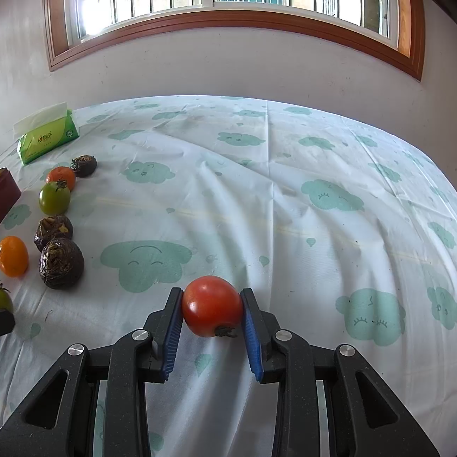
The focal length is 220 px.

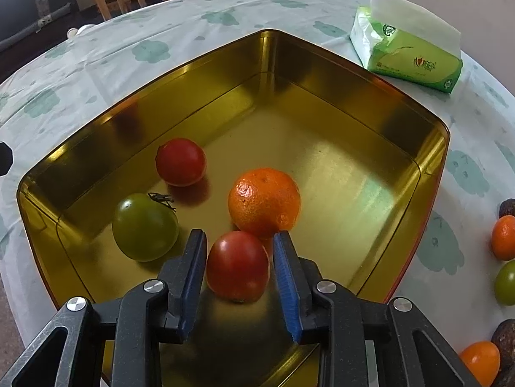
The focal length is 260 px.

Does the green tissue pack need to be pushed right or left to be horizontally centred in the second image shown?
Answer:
left
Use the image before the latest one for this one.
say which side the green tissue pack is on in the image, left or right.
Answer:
left
